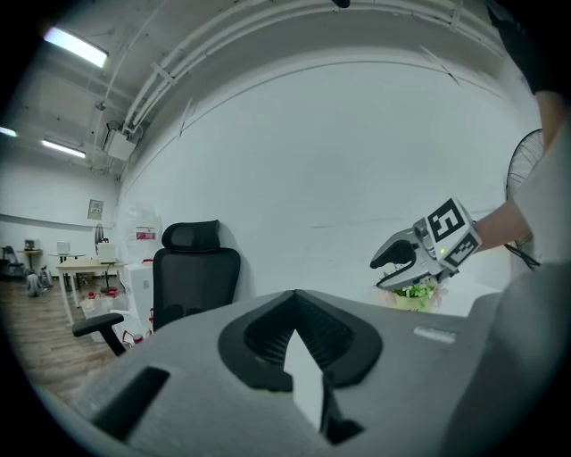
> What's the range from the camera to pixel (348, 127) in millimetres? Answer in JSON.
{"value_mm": 493}
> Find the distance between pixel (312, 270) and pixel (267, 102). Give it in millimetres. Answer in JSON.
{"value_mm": 982}
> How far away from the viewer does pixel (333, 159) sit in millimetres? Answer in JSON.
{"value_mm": 507}
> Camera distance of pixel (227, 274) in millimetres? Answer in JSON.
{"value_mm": 543}
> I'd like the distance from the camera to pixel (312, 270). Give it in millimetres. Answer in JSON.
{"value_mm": 499}
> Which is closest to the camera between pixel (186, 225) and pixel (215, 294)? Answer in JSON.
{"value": "pixel (215, 294)"}
